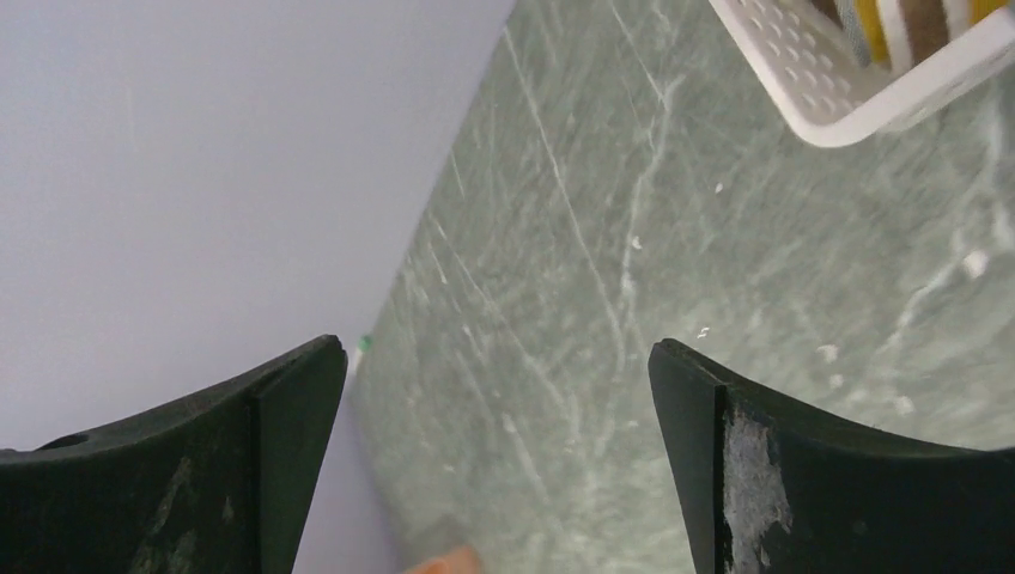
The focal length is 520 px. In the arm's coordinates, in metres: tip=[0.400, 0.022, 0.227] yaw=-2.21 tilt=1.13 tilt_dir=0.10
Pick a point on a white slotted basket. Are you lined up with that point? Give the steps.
White slotted basket: at (840, 101)
Where the gripper would land if lowered straight down: (843, 286)
Gap right in the picture: about 0.019 m
Gap up in the picture: about 0.083 m
Picture right, in the arm's axes = (cos(yaw), sin(yaw)) = (cos(-2.21), sin(-2.21)) = (-0.597, -0.803)
Picture up, in the arm's axes = (-sin(yaw), cos(yaw)) = (0.803, -0.597)
Move = gap right * picture right + gap up * picture up = 0.019 * (-0.597, -0.803) + 0.083 * (0.803, -0.597) = (0.055, -0.065) m
Goal = tip + move = (0.400, 0.022) + (0.055, -0.065) = (0.455, -0.043) m
Distance to move = sqrt(0.055^2 + (-0.065)^2) = 0.085 m
Lined up (within 0.02 m)? 0.085 >= 0.02, so no
